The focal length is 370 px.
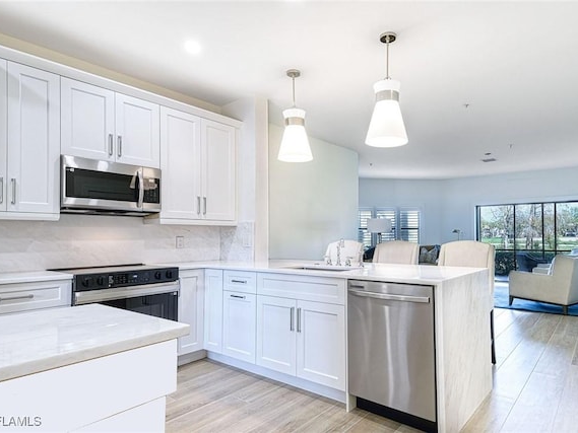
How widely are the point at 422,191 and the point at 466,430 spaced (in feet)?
27.6

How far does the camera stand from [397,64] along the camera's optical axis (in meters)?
3.15

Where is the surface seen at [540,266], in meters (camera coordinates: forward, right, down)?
(7.60, 5.19, 1.03)

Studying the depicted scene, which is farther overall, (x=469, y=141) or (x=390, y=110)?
(x=469, y=141)

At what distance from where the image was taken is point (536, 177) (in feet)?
27.8

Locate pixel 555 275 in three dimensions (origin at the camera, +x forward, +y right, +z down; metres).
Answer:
(5.43, 3.93, 0.87)

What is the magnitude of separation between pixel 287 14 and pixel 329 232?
155 inches

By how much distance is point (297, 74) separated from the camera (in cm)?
333

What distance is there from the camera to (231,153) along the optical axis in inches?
157

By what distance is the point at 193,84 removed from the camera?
11.9 feet

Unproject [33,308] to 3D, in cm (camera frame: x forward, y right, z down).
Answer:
(238, -161, 58)

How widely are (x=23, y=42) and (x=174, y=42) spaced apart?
1.14 meters

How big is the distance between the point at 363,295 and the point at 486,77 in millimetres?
2450

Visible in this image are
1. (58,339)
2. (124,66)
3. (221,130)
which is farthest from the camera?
(221,130)

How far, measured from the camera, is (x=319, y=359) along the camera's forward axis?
265 cm

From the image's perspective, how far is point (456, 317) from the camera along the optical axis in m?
2.26

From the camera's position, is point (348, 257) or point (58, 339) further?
point (348, 257)

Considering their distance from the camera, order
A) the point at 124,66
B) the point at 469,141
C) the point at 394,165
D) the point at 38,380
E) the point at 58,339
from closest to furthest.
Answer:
the point at 38,380 → the point at 58,339 → the point at 124,66 → the point at 469,141 → the point at 394,165

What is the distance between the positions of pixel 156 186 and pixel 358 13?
2.09 metres

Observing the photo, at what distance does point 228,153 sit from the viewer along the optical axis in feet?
13.0

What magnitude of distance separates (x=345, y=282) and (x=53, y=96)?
2.45 m

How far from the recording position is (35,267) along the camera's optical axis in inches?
112

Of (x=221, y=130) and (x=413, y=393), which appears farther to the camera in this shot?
(x=221, y=130)
